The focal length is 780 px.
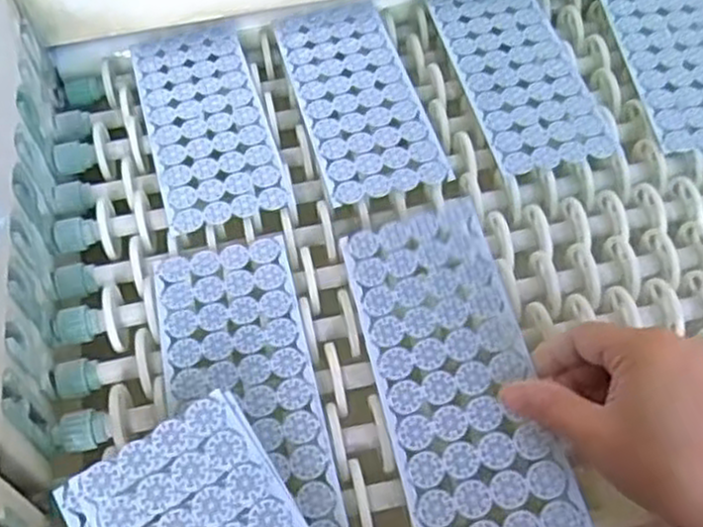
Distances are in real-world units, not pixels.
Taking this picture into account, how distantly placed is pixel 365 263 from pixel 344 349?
51 mm

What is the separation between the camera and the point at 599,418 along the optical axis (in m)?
0.34

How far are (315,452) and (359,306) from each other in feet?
0.28

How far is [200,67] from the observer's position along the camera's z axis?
56.7 centimetres

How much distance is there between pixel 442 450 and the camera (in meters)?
0.39

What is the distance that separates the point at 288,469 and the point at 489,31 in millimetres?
360

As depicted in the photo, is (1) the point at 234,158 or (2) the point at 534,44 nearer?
(1) the point at 234,158

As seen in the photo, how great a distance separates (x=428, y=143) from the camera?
0.51 m

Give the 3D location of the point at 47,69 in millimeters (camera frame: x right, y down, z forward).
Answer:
(-229, -146, 579)

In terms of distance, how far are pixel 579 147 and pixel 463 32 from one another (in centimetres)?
13.7

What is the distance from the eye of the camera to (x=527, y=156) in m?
0.50

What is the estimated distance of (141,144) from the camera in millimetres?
532

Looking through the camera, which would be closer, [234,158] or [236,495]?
[236,495]

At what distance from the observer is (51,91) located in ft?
1.88

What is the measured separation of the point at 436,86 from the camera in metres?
0.56

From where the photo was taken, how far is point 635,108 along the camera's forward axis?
1.753 ft

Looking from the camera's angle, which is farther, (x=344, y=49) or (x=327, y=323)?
(x=344, y=49)

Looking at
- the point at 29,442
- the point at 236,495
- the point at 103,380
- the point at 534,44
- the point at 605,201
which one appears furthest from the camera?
the point at 534,44

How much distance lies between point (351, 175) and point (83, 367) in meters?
0.20

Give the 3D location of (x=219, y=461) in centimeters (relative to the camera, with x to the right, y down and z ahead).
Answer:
(-6.1, 9.1, 35.5)

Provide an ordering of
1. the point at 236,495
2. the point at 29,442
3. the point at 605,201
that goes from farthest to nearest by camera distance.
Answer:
the point at 605,201, the point at 29,442, the point at 236,495

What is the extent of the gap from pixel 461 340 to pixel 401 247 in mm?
68

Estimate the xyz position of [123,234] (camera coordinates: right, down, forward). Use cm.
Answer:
(-14.9, -1.9, 50.4)
